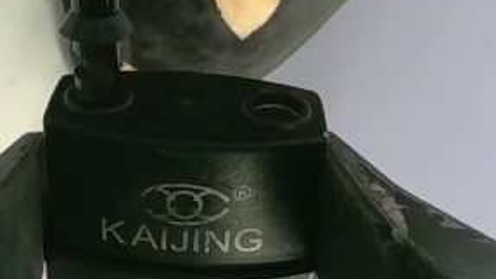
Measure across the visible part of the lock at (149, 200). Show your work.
Actual size ≈ 5.2 cm
Opposite edges: (47, 198), (313, 205)
Size in the image = √((313 − 47)² + (205 − 198)²) = 266 px
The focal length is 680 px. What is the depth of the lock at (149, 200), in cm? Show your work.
Distance = focal length × actual size / size in the image = 680 × 5.2 / 266 = 13.3 cm
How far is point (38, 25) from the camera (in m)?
0.46
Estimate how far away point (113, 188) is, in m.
0.13
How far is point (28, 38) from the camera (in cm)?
45.5
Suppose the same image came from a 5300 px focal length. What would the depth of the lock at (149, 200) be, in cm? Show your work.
Distance = focal length × actual size / size in the image = 5300 × 5.2 / 266 = 103.6 cm
